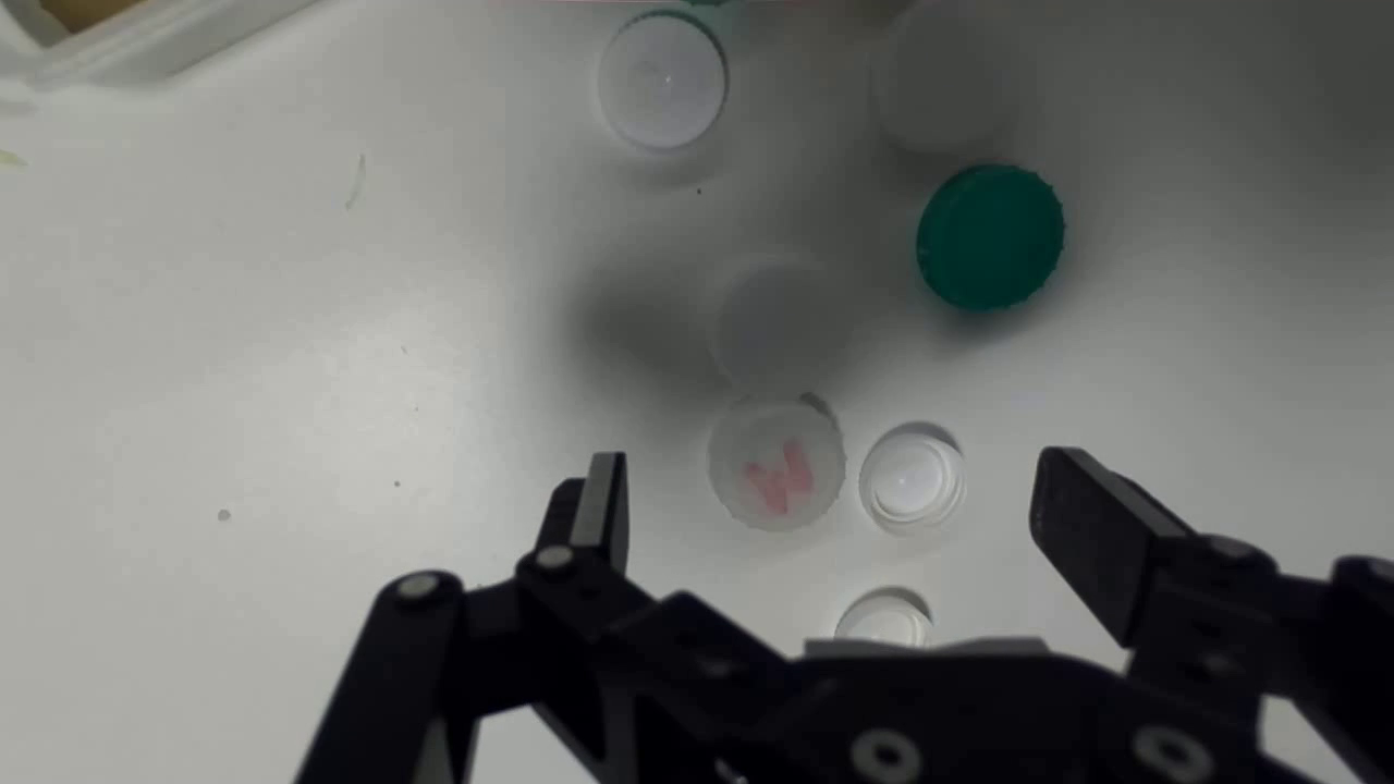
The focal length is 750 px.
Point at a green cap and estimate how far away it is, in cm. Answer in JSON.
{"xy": [989, 241], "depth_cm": 20.6}
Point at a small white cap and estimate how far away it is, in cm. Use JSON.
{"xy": [912, 482], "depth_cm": 22.9}
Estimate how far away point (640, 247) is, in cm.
19.9
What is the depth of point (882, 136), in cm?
20.2
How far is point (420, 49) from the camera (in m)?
0.18
